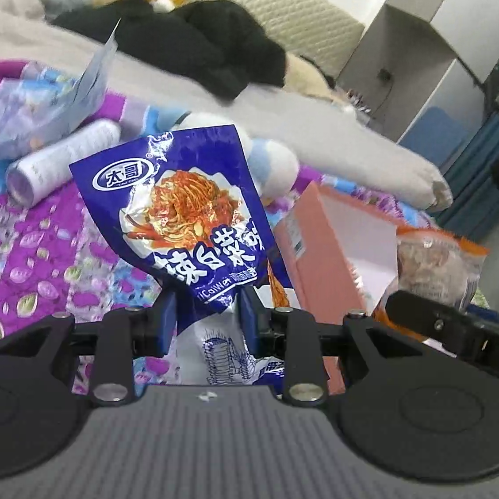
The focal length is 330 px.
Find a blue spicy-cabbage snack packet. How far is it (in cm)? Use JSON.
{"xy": [174, 203], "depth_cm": 15.5}
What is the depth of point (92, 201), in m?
0.139
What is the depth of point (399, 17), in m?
1.670
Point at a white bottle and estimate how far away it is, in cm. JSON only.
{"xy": [39, 173], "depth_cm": 36.3}
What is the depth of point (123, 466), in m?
0.040
